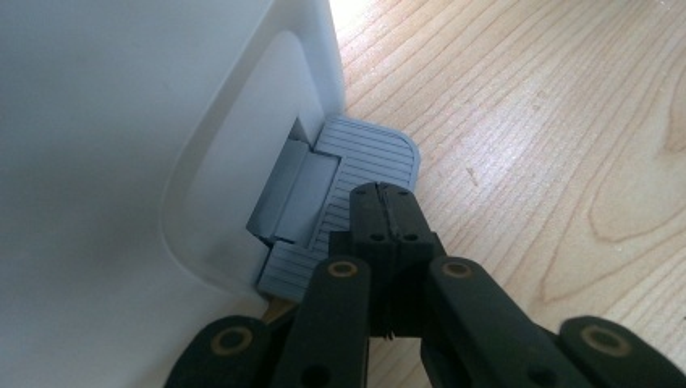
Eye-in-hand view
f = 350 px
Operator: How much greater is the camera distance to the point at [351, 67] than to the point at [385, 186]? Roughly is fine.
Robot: 63 millimeters.
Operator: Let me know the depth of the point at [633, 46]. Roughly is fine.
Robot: 141 millimeters.
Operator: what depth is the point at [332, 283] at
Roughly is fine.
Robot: 66 millimeters.
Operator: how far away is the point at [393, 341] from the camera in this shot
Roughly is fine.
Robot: 108 millimeters.
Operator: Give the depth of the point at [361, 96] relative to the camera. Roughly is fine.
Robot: 153 millimeters.
